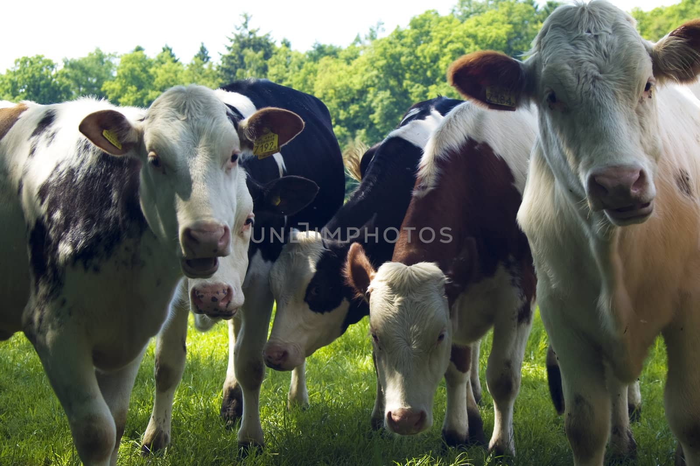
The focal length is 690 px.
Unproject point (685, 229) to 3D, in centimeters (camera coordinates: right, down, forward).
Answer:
(143, -1, 292)

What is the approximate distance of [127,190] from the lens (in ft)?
10.6

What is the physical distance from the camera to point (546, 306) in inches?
130

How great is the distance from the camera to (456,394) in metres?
4.61

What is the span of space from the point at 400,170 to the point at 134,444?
262 cm

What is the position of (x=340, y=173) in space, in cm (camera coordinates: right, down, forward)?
(-9, -54, 630)

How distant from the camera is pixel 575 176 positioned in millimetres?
2754

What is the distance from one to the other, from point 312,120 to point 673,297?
3872mm

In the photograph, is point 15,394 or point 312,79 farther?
point 312,79

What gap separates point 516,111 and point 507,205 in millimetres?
941

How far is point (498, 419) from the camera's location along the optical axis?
439 centimetres

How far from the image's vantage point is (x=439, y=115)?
224 inches

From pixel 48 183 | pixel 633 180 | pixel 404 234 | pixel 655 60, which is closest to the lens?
pixel 633 180

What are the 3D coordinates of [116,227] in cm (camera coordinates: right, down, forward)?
(-110, -2, 322)

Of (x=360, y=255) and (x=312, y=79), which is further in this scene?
(x=312, y=79)

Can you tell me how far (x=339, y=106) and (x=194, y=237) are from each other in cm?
5199

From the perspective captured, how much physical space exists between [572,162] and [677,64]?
623 mm

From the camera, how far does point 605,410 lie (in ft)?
10.5

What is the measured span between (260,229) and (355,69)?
5364cm

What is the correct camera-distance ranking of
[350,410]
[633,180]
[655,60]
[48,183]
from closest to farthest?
[633,180], [655,60], [48,183], [350,410]

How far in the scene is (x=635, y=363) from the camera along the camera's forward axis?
118 inches

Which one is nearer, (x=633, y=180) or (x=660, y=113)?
(x=633, y=180)

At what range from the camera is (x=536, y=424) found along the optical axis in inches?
187
